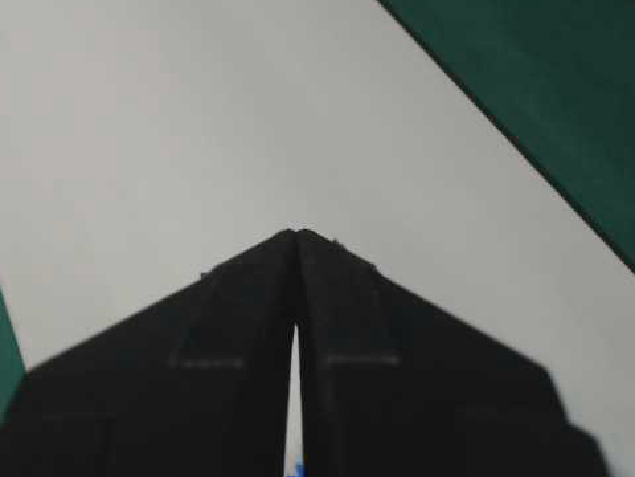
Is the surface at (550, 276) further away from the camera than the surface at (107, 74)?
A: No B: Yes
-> A
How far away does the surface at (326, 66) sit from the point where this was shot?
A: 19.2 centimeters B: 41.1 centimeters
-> B
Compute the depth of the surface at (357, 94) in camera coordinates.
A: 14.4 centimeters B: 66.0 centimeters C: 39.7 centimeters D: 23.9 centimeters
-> C
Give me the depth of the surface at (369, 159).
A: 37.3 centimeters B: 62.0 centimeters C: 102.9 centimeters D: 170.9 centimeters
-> A
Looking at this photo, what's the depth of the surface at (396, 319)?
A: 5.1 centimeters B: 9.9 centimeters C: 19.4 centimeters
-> B
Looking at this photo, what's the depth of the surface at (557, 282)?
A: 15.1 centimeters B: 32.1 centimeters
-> B
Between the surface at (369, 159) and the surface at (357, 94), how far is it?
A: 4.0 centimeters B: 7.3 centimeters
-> A
